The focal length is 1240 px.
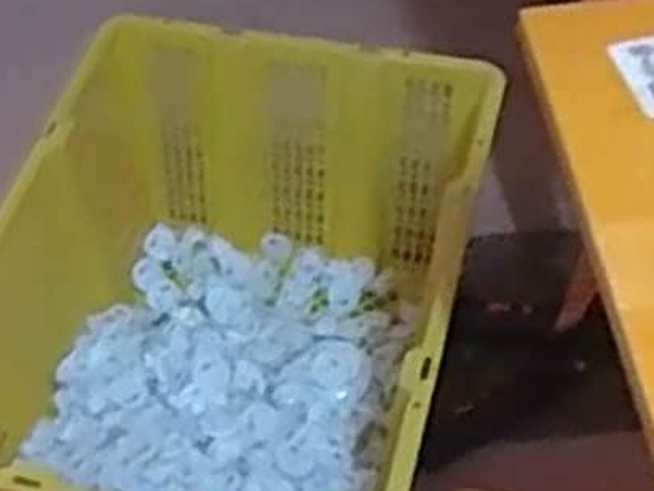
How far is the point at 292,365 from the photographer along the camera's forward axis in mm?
1070

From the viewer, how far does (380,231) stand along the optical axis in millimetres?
1189

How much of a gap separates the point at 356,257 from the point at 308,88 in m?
0.182

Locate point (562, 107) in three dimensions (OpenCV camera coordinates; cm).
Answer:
(11.8, -6.9, 63.9)

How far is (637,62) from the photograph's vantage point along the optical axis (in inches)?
26.14

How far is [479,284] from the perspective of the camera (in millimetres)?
1161

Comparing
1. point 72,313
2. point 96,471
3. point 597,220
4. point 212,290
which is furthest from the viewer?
point 212,290

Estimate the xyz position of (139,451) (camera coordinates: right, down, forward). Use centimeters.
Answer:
(-14.9, 16.4, 97.1)

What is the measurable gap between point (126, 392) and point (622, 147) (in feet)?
1.743

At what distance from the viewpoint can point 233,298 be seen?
45.71 inches

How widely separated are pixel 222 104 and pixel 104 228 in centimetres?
15.8

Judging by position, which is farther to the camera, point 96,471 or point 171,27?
point 171,27

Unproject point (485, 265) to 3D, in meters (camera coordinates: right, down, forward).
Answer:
(0.146, 0.019, 1.157)

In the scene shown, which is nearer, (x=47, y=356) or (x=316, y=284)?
(x=47, y=356)

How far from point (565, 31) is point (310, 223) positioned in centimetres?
55.5

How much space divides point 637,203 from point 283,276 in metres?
0.639

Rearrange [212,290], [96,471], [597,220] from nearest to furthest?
[597,220]
[96,471]
[212,290]

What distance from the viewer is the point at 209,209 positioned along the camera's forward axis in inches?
48.15

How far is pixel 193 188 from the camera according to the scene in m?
1.211

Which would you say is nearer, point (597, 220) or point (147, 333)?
point (597, 220)

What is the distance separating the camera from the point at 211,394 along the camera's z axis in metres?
1.024

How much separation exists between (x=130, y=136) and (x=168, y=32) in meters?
0.101

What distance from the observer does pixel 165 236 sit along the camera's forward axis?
1236mm
